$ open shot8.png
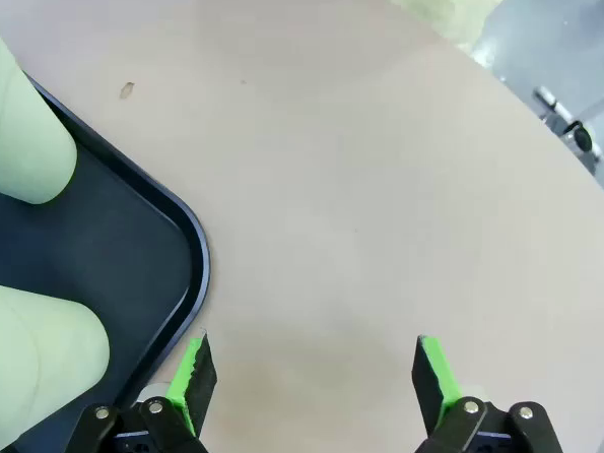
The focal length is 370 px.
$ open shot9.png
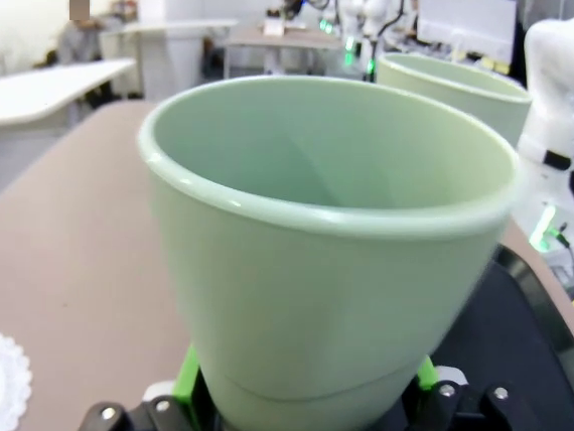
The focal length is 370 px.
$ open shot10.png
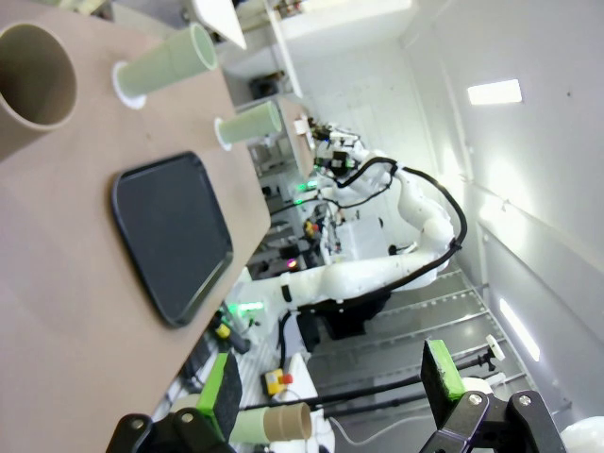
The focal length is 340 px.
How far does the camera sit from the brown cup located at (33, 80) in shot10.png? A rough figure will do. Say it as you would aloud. Eight inches
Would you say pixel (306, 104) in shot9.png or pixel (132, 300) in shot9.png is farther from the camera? Pixel (132, 300) in shot9.png
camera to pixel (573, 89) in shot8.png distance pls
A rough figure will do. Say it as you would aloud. Fifty-one inches
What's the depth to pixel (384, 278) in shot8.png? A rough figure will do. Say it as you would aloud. Ten inches
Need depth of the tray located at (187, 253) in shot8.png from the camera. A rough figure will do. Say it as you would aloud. Ten inches
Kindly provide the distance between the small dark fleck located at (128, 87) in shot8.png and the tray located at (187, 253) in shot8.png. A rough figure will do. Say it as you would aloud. Six inches
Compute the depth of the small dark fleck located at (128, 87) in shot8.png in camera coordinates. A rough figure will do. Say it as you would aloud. Ten inches
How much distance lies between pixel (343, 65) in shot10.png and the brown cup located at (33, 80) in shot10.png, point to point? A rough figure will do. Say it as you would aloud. Two hundred five inches
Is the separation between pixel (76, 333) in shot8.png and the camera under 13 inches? Yes
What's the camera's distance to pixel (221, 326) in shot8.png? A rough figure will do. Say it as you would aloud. Nine inches
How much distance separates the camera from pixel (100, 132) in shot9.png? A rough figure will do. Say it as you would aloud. Twenty inches
